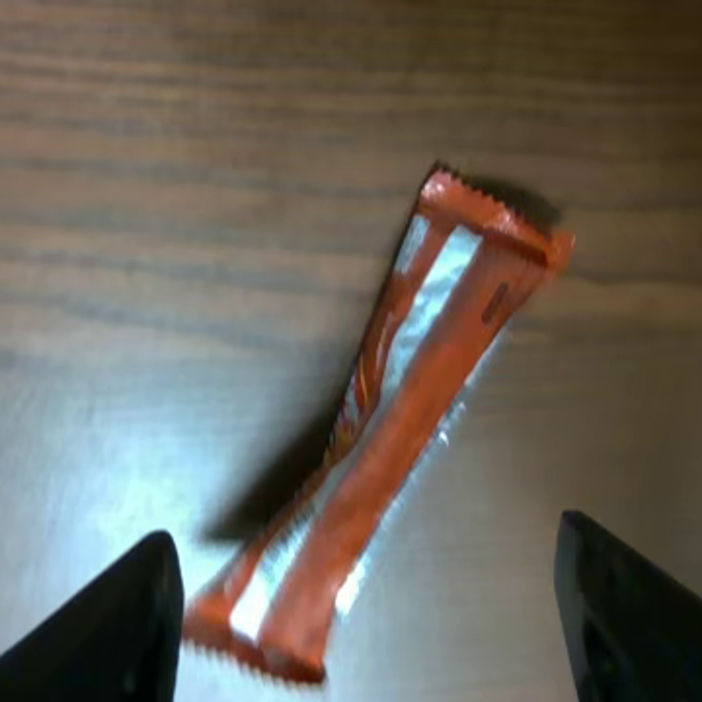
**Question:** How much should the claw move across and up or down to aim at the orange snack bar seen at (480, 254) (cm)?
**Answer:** The offset is 4.1 cm to the right and 1.4 cm up.

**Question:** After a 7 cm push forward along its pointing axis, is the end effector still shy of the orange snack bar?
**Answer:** yes

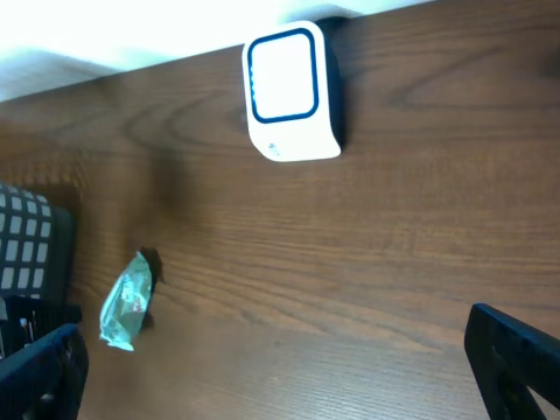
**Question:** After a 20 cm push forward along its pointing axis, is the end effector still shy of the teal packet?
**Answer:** yes

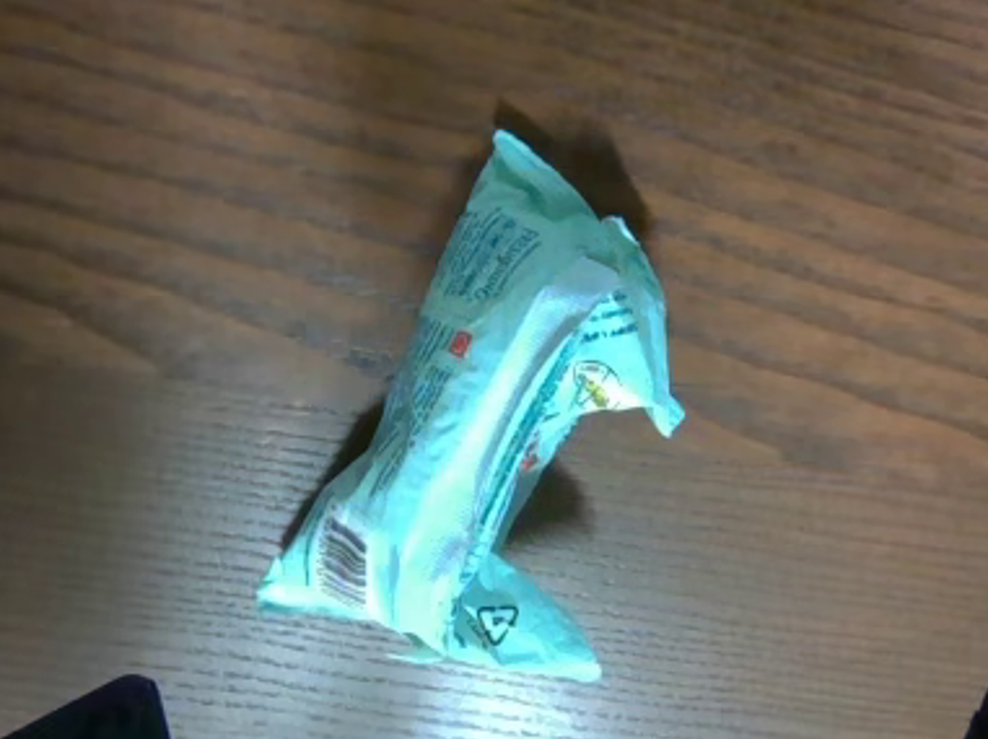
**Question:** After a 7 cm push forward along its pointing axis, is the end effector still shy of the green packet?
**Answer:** yes

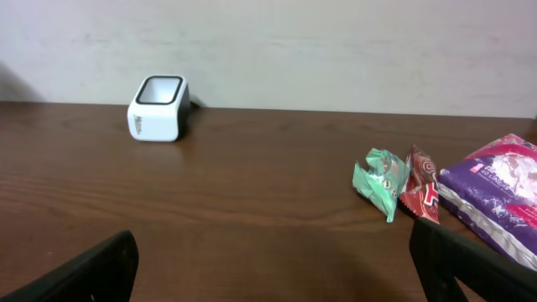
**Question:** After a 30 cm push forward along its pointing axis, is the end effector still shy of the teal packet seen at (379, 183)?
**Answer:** no

